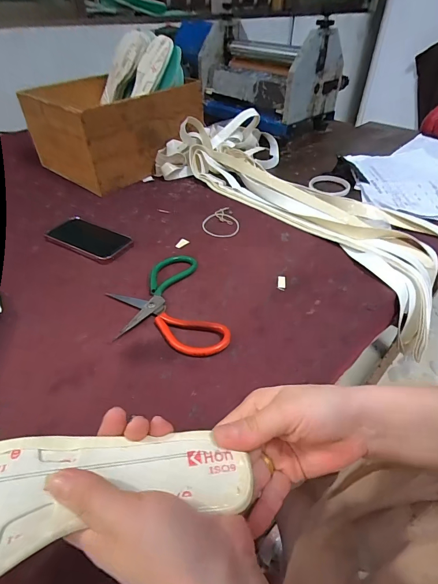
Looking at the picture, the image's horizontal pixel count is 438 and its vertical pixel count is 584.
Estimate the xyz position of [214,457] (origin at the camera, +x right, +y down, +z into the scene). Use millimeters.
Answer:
(-3, 117, 239)

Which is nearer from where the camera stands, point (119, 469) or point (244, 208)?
point (119, 469)

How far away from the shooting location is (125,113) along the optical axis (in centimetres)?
68.2

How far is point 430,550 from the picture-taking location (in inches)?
11.42

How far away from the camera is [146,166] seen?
2.564ft

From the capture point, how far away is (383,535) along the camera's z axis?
34.4 centimetres

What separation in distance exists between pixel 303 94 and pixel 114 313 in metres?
0.80

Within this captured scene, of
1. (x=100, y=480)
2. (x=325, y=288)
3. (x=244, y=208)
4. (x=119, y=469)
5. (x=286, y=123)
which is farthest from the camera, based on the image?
(x=286, y=123)

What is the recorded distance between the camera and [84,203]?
28.15 inches

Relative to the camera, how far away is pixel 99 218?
2.148 ft

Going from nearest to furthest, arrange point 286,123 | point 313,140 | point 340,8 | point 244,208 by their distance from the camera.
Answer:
1. point 244,208
2. point 286,123
3. point 313,140
4. point 340,8

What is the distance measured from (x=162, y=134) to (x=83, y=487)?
0.74 meters

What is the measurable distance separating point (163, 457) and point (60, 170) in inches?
30.16

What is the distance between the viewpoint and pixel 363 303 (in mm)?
490

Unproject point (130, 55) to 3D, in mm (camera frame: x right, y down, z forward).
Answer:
(-197, -530, 757)

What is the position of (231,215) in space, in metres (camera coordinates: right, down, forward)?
(0.025, -0.152, 0.672)

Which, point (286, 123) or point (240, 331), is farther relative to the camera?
point (286, 123)

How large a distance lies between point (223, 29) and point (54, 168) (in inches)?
24.67

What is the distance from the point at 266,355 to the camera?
0.42 m

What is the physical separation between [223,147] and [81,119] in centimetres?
33.7

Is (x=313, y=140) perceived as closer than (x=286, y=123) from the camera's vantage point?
No

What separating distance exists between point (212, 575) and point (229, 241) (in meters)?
0.50

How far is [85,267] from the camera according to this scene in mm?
541
